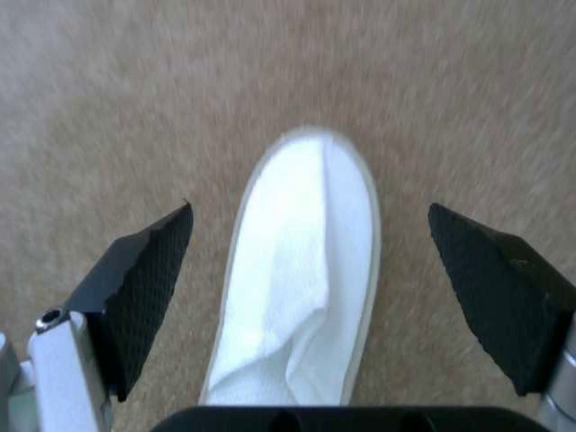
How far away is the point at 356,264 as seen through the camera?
0.611ft

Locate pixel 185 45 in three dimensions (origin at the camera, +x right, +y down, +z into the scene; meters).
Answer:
(-0.112, -0.138, 0.311)

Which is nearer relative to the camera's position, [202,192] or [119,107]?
[202,192]

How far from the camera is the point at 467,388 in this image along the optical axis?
175mm

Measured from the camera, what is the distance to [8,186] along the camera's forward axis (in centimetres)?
28.2

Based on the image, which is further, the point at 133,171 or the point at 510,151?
the point at 133,171

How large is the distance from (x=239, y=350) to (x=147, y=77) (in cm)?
24.5

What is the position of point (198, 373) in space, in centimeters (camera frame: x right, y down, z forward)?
(-6.2, 8.2, 20.0)

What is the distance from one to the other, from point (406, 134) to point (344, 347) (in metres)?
0.142

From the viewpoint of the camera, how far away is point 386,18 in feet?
0.933

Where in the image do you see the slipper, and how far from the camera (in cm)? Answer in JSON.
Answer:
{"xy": [294, 288], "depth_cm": 17.5}

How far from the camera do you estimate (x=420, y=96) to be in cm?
24.9

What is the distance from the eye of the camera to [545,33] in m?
0.252

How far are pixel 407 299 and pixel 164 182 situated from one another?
0.690 ft

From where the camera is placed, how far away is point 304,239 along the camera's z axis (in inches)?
7.24

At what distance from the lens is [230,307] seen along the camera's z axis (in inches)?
7.57

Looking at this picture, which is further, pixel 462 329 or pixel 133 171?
pixel 133 171

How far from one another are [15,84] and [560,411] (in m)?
0.484
